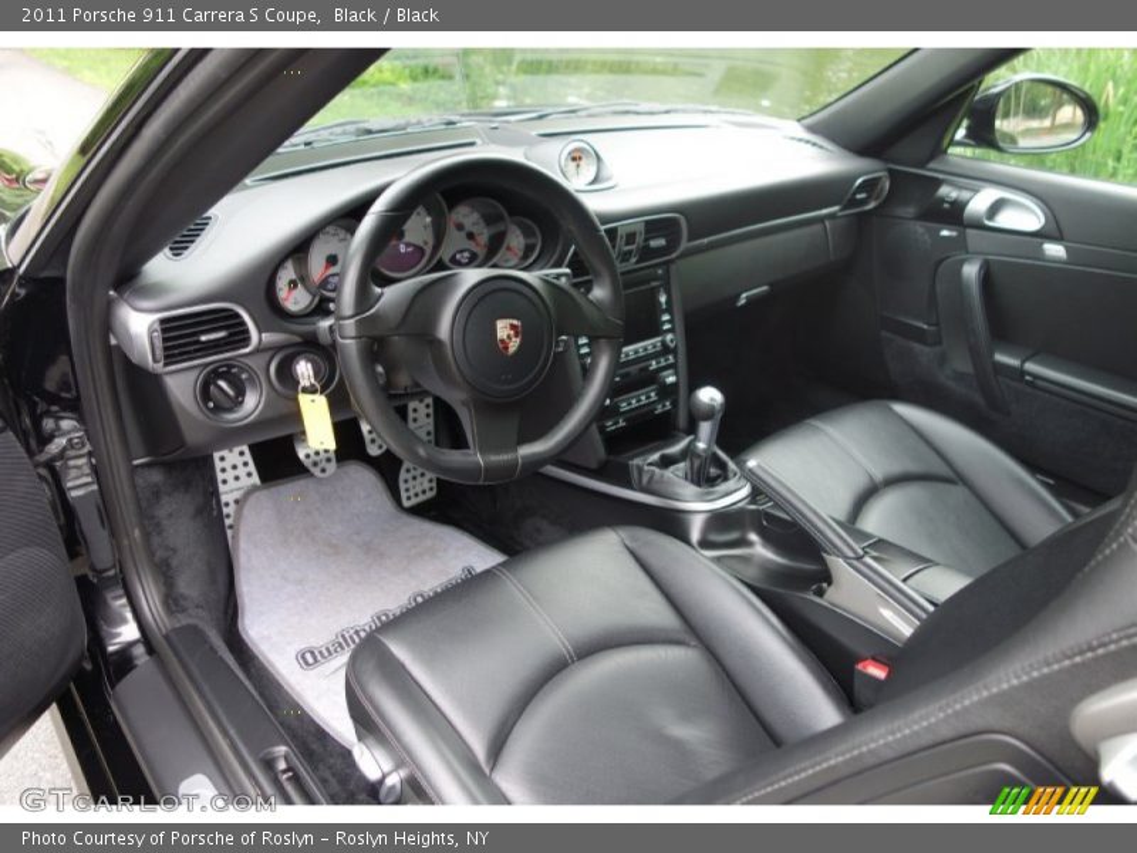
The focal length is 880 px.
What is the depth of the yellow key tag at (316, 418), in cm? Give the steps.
Opposite edges: (311, 392), (323, 451)
Physical span ≈ 10.7 cm
Apparent span = √((323 - 311)² + (451 - 392)²) = 60 px
Distance = focal length · physical span / apparent span = 880 · 10.7 / 60 = 156.9 cm
